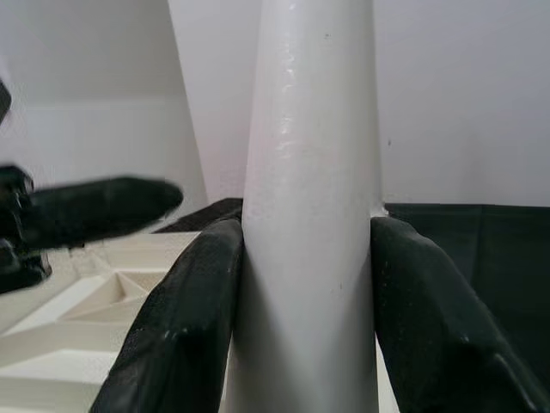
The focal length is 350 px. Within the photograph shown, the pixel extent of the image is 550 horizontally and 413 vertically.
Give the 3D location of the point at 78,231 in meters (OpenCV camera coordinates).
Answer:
(-0.080, 0.012, 0.140)

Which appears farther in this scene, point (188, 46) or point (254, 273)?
point (188, 46)

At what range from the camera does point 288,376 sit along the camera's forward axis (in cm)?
7.2

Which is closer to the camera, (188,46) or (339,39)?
(339,39)

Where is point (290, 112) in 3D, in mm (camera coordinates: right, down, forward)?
(4, -21, 83)

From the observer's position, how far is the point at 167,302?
0.201 feet

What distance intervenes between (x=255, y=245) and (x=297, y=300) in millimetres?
16

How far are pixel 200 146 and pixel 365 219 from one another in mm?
833

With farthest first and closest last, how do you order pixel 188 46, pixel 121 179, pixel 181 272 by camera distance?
pixel 188 46
pixel 121 179
pixel 181 272

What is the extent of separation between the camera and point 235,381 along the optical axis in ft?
0.259

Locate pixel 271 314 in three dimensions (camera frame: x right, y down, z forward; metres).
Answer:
(-0.001, 0.024, 0.074)

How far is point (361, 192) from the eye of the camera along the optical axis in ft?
0.268

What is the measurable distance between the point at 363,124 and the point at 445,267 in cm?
4.0

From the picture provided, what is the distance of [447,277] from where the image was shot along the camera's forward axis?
62mm

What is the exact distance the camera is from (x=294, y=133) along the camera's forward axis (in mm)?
82

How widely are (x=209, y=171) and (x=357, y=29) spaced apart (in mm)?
820

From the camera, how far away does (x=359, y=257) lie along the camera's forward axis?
79mm

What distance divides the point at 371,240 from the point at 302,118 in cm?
3.4

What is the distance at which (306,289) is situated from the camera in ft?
0.239

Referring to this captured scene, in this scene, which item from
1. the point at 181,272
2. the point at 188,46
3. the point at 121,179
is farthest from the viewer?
the point at 188,46

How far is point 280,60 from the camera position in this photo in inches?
3.43

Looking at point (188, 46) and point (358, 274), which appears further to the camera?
point (188, 46)
